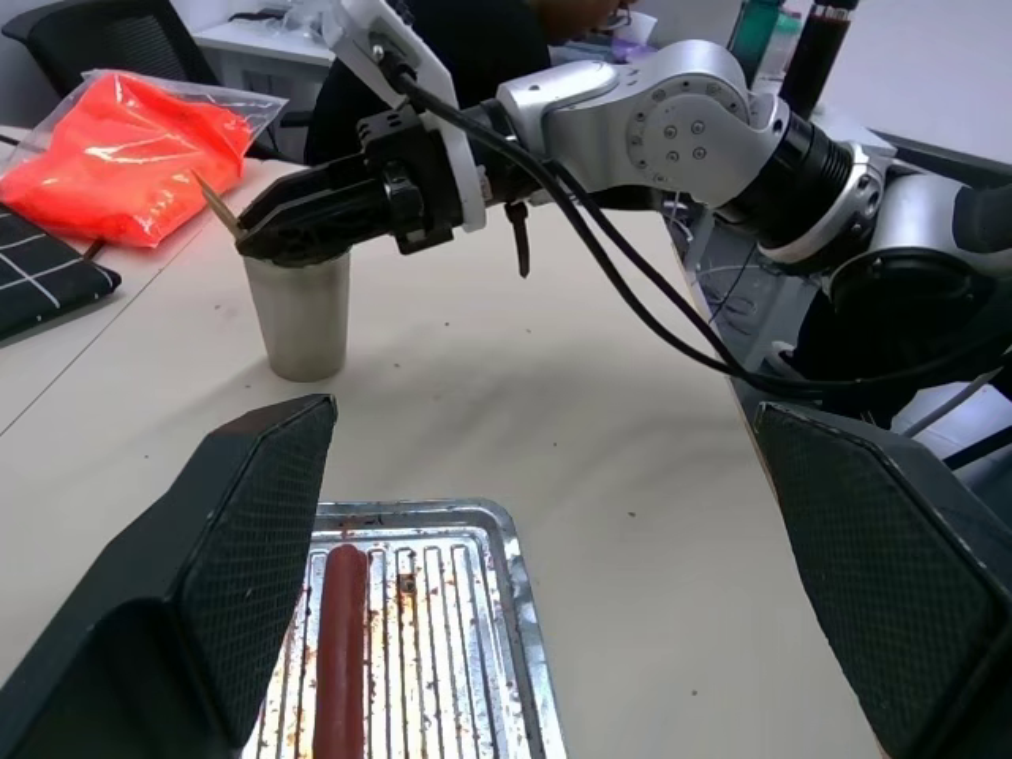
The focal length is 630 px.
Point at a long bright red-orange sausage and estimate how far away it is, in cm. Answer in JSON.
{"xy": [339, 734], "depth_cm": 20.7}
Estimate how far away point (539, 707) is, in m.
0.227
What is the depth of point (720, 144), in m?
0.290
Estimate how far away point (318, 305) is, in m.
0.337
